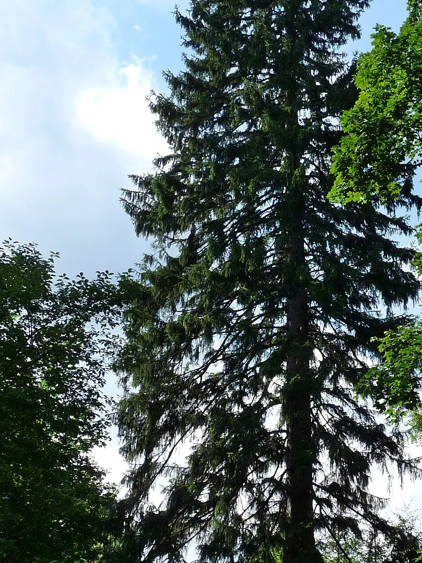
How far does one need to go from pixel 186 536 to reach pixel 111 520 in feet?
4.96

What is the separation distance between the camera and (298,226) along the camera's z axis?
47.0 feet

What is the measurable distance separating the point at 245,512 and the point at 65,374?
409 centimetres

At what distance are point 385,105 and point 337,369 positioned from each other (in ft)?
17.8

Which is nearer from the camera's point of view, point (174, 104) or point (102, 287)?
point (102, 287)

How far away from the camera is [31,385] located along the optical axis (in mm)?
10872

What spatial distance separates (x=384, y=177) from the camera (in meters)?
8.95

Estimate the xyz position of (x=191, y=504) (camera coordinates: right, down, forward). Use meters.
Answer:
(-0.34, 4.18, 13.45)

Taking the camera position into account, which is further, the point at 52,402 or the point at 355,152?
the point at 52,402

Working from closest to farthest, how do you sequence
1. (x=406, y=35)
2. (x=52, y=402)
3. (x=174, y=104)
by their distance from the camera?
(x=406, y=35) < (x=52, y=402) < (x=174, y=104)

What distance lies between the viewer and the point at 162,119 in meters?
17.5

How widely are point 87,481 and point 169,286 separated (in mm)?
4344

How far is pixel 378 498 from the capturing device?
12895mm

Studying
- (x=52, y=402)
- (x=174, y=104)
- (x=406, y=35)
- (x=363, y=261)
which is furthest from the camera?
(x=174, y=104)

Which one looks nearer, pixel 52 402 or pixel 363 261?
pixel 52 402

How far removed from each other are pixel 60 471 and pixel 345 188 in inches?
269

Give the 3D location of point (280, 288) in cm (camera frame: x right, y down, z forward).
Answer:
(135, 13, 1359)

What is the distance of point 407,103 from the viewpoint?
8.41 m

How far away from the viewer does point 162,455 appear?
47.7ft

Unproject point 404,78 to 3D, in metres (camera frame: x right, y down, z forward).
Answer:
(2.25, -2.34, 8.20)

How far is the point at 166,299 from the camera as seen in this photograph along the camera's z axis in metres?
15.6

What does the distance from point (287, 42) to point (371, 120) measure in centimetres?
682

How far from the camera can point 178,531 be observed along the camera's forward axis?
44.0 ft
